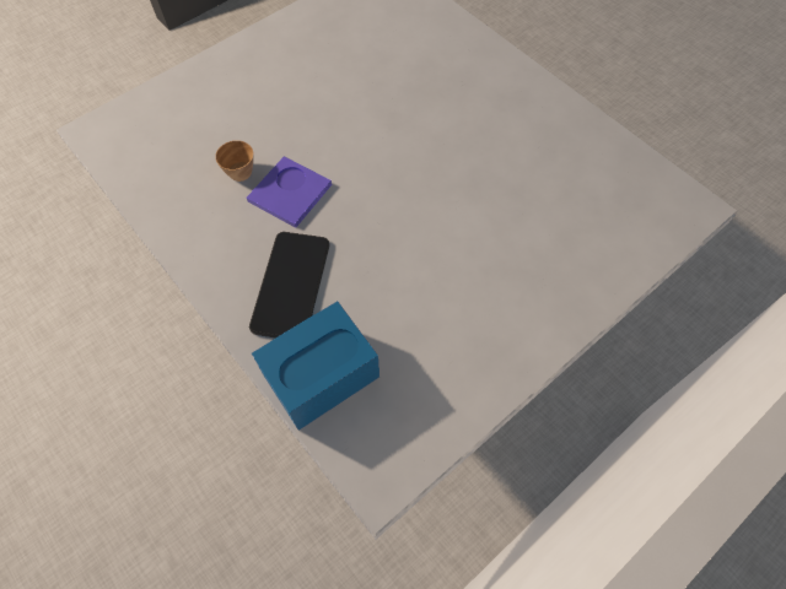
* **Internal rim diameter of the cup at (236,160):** 4.7 cm
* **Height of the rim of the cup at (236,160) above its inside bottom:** 3.2 cm
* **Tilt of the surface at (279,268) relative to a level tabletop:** 0°
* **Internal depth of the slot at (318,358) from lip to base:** 0.4 cm
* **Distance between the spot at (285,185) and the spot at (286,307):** 18.0 cm
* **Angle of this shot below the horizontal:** 62°
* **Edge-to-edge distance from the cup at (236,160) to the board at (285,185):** 1.9 cm
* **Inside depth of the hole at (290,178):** 0.4 cm
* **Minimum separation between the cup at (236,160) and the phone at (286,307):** 9.7 cm
